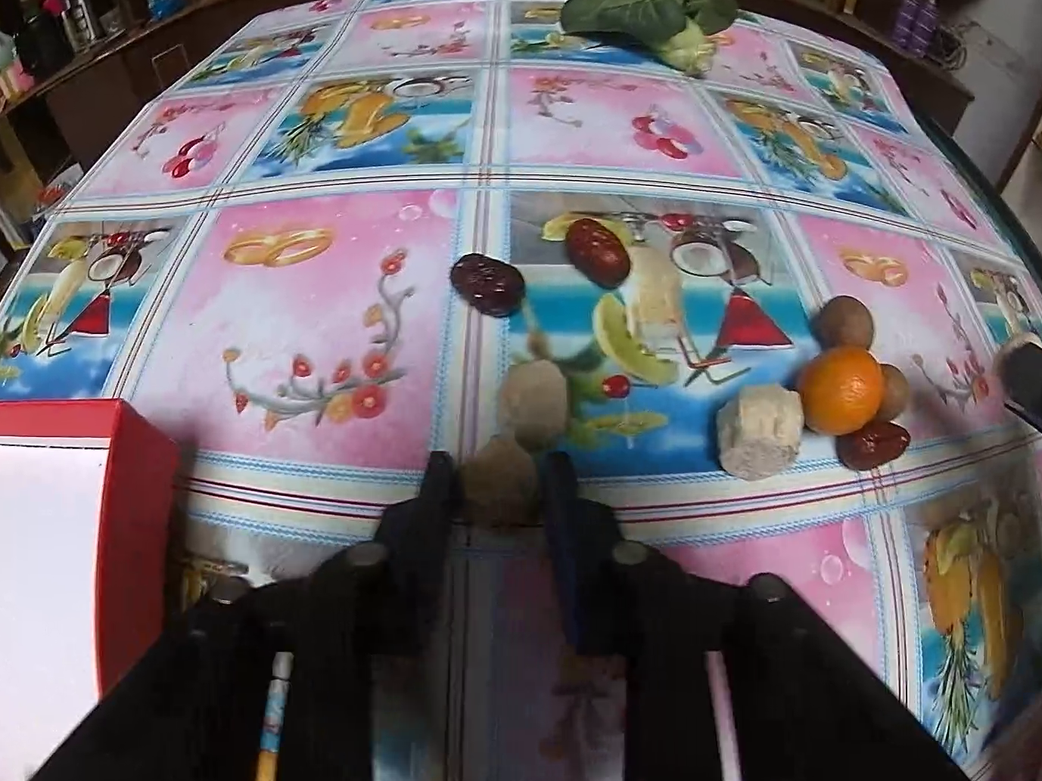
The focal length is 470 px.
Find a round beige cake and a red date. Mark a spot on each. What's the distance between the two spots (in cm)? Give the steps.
Round beige cake: pixel (496, 483), depth: about 11.7 cm
Red date: pixel (874, 445), depth: about 11.5 cm
Difference in the image plane: about 12.5 cm
Depth difference = 11.7 - 11.5 = 0.2 cm
Total distance = sqrt(difference in the image plane^2 + depth difference^2) = sqrt(12.5^2 + 0.2^2) = 12.5 cm
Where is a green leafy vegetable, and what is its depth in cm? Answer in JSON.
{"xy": [654, 12], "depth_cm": 26.9}
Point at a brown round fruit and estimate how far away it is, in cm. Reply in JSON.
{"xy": [843, 321], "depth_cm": 13.7}
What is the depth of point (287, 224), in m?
0.19
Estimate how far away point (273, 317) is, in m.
0.16
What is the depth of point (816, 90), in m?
0.31
